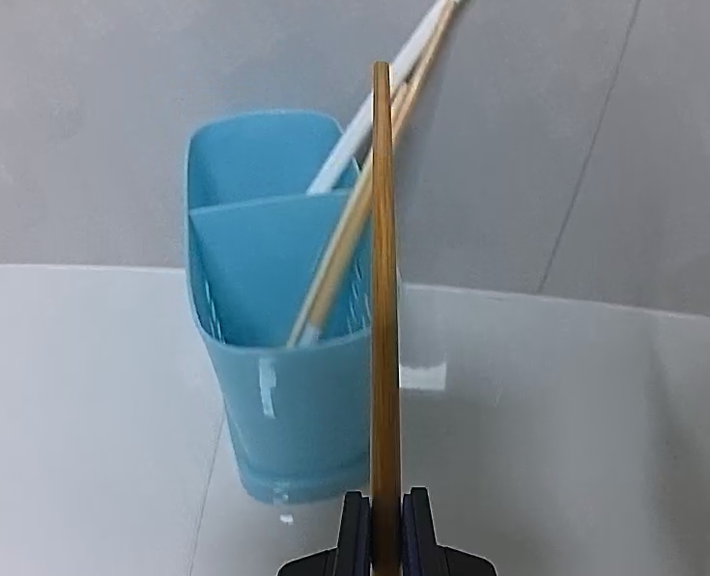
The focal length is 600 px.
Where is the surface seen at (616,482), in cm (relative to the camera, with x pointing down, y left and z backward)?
(10.9, -15.1, -30.0)

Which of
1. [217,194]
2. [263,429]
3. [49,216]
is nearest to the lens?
[263,429]

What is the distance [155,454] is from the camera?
304 millimetres

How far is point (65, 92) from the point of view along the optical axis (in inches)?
11.97

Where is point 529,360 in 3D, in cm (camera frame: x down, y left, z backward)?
(4.5, -11.1, -35.8)

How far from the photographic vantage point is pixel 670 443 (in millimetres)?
318

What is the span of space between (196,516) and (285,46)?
0.814 ft

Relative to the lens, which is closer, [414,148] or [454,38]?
[454,38]

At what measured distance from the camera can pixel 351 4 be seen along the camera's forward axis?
0.886ft

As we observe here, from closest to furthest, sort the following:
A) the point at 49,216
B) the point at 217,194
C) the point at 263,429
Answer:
the point at 263,429, the point at 217,194, the point at 49,216

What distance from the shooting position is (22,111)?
12.25 inches

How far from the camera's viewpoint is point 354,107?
1.029 feet

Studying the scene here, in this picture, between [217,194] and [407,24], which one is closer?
[407,24]

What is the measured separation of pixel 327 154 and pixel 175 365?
15.5 centimetres

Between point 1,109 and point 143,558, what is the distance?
0.279 meters

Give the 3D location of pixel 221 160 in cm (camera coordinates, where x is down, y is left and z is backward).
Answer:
(-7.1, 7.3, -31.1)

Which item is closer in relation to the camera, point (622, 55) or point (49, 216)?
point (622, 55)

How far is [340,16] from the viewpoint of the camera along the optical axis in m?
0.276

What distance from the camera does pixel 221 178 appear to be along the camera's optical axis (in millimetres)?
315

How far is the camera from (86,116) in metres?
0.316

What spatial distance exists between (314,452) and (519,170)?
0.201 m

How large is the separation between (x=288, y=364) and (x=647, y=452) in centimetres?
23.0

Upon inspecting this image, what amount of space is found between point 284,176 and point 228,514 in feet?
0.607
